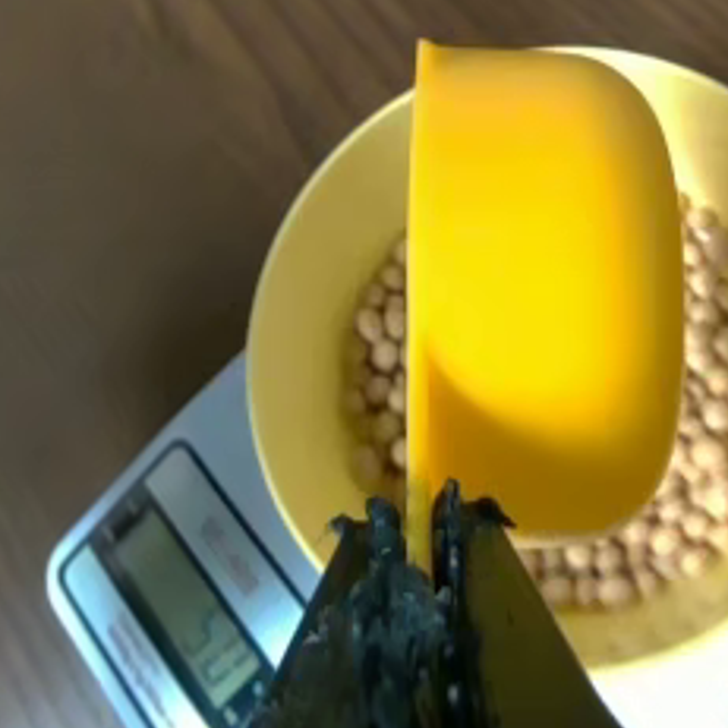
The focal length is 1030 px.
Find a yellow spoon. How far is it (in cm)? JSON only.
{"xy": [546, 253], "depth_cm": 10.3}
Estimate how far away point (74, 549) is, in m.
0.28
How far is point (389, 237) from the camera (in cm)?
23.3
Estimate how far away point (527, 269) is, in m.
0.10
